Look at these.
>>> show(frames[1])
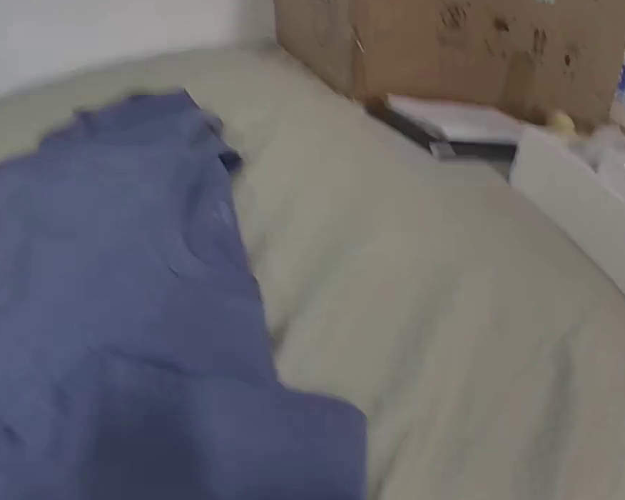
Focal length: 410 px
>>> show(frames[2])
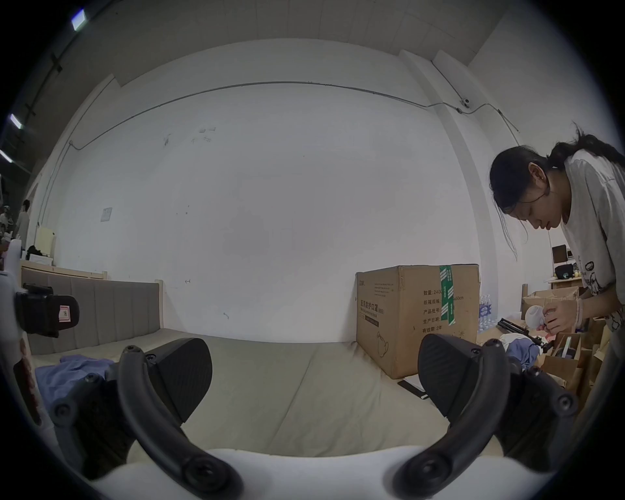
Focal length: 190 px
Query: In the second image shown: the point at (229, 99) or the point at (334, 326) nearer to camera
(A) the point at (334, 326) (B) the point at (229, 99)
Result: A
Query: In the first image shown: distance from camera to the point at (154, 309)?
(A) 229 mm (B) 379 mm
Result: A
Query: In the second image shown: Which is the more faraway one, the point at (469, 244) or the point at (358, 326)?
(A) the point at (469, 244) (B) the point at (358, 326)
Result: A
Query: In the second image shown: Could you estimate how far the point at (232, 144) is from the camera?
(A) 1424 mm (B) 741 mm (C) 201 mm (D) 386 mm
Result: A
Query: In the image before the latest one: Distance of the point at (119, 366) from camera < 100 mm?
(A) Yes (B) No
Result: B
